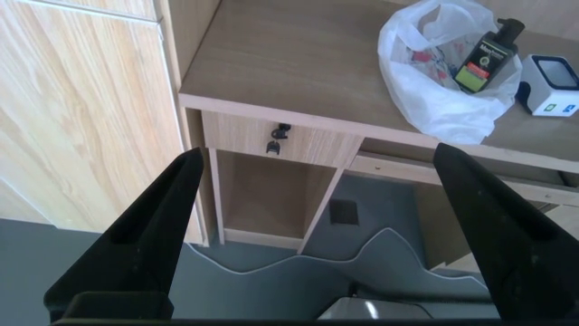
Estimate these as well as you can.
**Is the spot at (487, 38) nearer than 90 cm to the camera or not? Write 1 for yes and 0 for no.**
1

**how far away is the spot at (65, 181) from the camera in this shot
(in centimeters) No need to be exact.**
Close to 71 cm.

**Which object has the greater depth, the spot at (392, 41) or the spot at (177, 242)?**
The spot at (392, 41), by depth.

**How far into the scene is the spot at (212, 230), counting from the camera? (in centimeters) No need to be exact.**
Its depth is about 100 cm.

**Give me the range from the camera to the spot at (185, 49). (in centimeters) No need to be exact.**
48 cm from the camera.

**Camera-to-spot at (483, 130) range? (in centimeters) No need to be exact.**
48 cm from the camera.

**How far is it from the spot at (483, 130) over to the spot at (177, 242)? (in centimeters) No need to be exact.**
It's about 53 cm.

